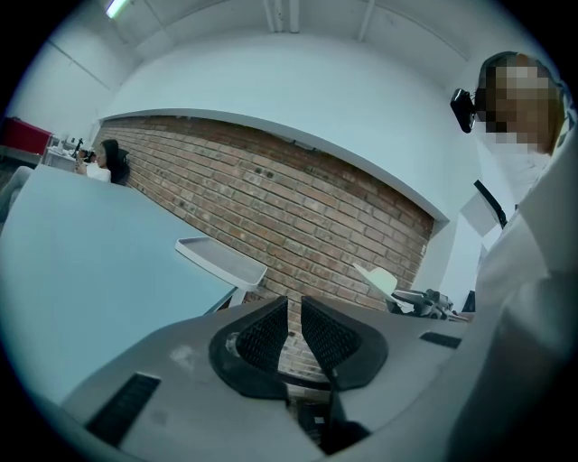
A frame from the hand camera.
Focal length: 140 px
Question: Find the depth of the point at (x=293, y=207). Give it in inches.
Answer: 27.4

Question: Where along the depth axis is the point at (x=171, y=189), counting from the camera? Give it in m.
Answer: 0.720

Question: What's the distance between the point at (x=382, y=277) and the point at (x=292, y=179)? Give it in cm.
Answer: 61.5

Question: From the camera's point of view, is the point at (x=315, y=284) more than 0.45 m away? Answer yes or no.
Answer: yes

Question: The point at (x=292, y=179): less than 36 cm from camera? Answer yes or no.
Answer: no

